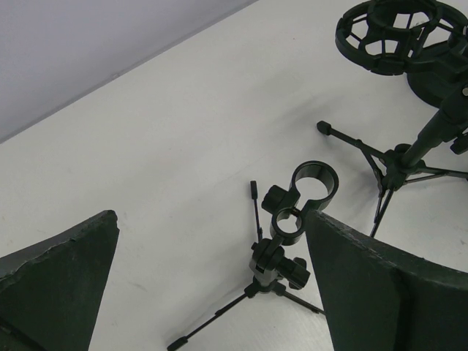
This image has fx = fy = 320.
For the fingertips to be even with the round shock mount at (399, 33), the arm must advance 15.2 cm.
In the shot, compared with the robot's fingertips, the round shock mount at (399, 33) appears higher.
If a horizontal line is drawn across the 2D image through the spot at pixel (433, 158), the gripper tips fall below it.
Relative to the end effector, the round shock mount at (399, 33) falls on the right.
